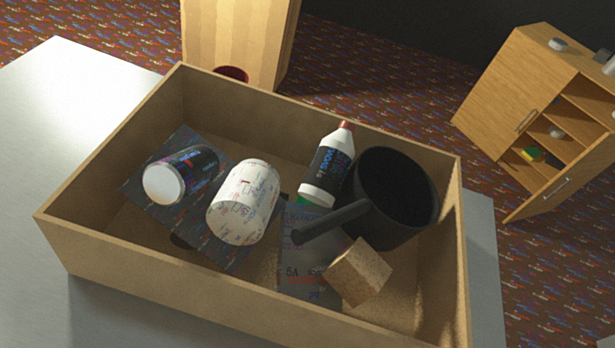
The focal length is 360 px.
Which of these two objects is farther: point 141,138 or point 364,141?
point 364,141

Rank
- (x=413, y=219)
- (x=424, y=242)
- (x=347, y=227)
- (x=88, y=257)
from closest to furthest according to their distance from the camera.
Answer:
(x=88, y=257), (x=347, y=227), (x=413, y=219), (x=424, y=242)

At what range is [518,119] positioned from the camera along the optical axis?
80.04 inches

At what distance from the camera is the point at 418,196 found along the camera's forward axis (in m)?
0.694

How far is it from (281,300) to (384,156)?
0.347 metres

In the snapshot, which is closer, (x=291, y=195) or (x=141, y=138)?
(x=141, y=138)

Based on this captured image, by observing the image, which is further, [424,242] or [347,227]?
[424,242]

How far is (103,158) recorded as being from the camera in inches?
22.30

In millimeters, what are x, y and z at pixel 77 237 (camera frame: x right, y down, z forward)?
(-304, 84, 479)

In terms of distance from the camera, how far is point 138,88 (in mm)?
897

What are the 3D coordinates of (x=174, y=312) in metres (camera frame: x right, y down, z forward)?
(-0.216, 0.225, 0.588)

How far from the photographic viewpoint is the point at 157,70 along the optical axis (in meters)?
2.070

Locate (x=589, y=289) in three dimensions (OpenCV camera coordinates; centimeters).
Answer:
(136.5, 55.9, 175.4)

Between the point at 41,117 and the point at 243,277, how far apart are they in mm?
563

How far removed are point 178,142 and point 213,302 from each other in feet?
0.928

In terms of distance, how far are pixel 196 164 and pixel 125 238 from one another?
0.743 feet

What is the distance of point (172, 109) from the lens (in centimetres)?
76.1

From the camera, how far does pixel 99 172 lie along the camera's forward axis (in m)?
0.570

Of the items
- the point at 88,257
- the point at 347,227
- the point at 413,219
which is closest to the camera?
the point at 88,257

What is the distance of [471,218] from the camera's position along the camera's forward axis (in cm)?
86.9

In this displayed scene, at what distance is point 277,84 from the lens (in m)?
2.180

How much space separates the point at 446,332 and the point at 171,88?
2.144 feet

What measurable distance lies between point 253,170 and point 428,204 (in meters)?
0.327
